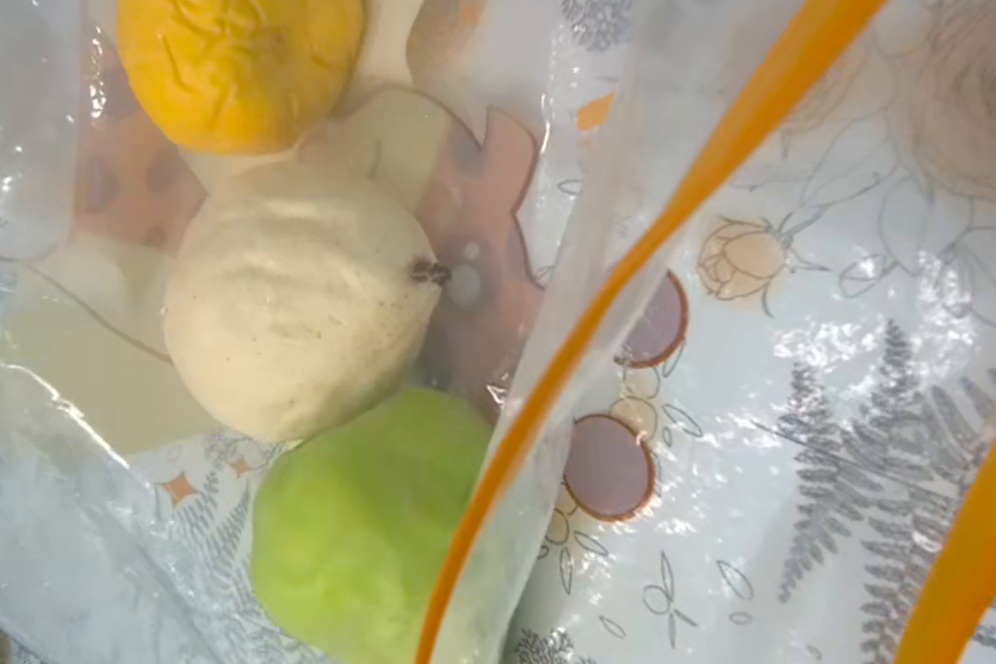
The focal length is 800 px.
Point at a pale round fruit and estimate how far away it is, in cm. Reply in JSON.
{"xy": [301, 298], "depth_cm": 19.5}
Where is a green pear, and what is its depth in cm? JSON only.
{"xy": [364, 496], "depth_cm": 19.3}
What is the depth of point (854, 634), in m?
0.169
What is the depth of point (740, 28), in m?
0.179
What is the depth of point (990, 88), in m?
0.150
